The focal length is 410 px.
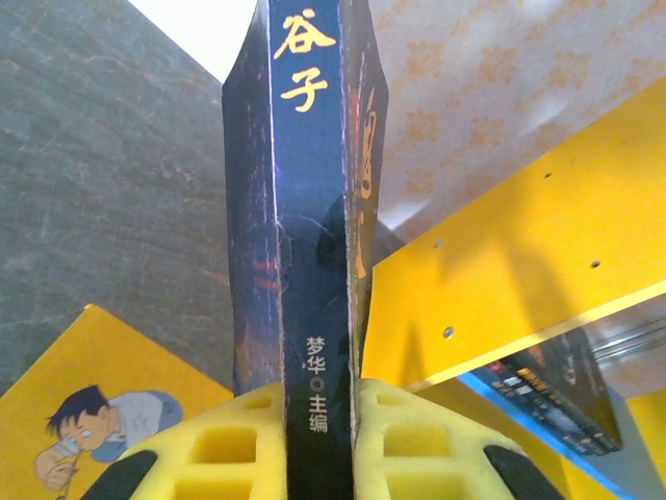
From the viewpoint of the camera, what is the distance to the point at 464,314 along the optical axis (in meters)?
0.38

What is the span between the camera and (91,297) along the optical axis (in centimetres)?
30.7

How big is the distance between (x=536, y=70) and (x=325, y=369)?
60.2 cm

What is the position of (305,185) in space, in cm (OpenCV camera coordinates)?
(-0.4, -1.0, 6.5)

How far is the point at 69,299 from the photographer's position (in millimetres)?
295

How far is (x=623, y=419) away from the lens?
616 millimetres

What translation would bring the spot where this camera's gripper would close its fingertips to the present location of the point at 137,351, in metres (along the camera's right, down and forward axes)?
(-0.140, 0.039, 0.204)

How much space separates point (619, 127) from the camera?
0.36 meters

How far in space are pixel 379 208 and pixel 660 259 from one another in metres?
0.46

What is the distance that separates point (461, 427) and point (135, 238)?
13.84 inches

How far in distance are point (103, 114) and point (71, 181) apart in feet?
0.33

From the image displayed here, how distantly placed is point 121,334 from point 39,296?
6.1 cm

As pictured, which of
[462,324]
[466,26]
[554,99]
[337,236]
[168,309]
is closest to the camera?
[337,236]

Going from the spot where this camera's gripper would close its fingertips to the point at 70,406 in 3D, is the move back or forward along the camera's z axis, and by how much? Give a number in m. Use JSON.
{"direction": "forward", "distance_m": 0.158}

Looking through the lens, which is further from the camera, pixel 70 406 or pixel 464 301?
pixel 464 301

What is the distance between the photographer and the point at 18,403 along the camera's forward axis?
0.24 meters

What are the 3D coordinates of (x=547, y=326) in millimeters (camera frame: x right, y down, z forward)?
(164, 56, 303)

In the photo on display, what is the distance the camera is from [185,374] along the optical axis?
31.1 centimetres

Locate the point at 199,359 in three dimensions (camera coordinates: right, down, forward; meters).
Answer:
(-0.108, 0.092, 0.343)

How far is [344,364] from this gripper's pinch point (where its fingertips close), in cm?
3.2

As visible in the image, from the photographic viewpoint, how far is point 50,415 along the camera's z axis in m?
0.24

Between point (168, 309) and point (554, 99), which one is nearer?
point (168, 309)

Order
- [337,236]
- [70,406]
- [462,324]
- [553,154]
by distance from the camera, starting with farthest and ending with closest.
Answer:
[553,154]
[462,324]
[70,406]
[337,236]

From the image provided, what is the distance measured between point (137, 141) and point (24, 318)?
0.714 feet

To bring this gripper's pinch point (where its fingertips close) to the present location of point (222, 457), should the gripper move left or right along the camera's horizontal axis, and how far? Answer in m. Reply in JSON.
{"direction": "left", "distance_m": 0.020}

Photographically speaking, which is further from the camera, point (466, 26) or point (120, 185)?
point (466, 26)

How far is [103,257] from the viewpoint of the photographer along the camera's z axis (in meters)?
0.33
